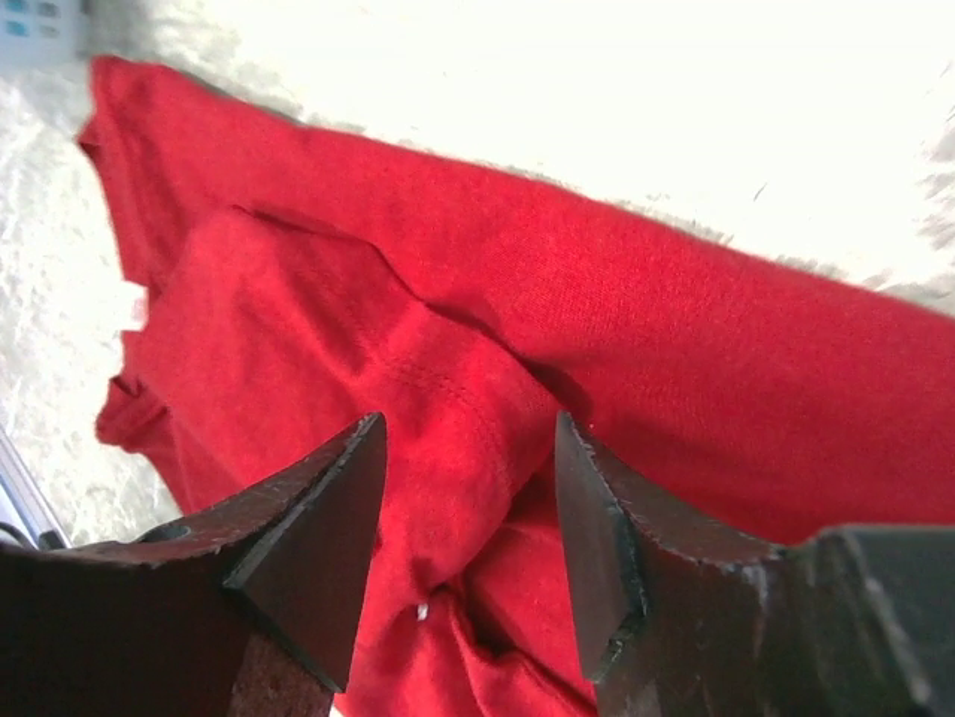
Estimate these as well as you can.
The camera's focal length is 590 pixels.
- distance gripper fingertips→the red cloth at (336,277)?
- 0.084 m
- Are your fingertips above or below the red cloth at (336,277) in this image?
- below
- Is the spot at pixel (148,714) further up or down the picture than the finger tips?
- down
